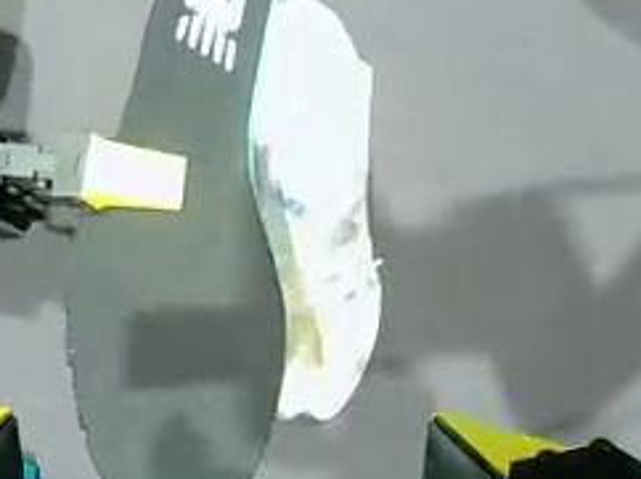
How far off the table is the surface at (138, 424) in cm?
23.5 centimeters
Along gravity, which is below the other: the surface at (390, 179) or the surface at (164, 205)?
the surface at (390, 179)
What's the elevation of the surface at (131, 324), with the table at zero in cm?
22.9 centimeters
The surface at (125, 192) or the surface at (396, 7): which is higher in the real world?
the surface at (125, 192)
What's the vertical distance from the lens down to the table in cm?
43.6 centimeters
